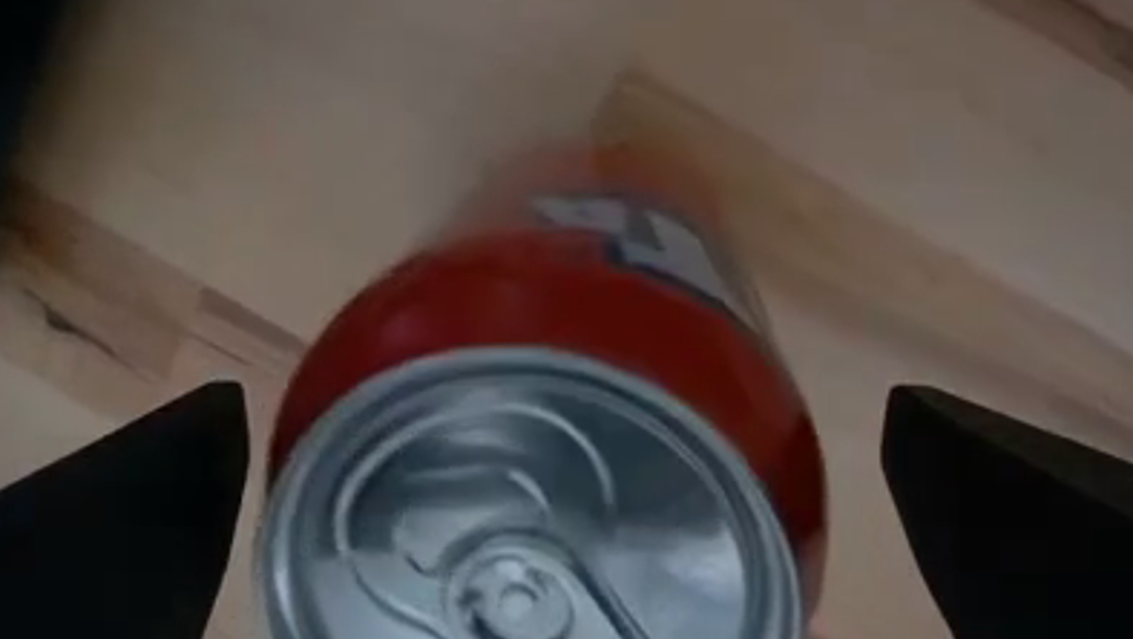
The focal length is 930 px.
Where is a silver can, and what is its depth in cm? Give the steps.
Location: (530, 582)
Edge pixels: (260, 564), (792, 564)
Apparent size = 792 - 260 = 532 px
Real size ~ 5.7 cm
Distance = focal length * real size / apparent size = 930 * 5.7 / 532 = 10.0 cm
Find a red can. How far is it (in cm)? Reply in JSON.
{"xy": [556, 338], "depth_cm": 9.5}
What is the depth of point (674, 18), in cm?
19.2
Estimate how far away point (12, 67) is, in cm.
19.2
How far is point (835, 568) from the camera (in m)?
0.219
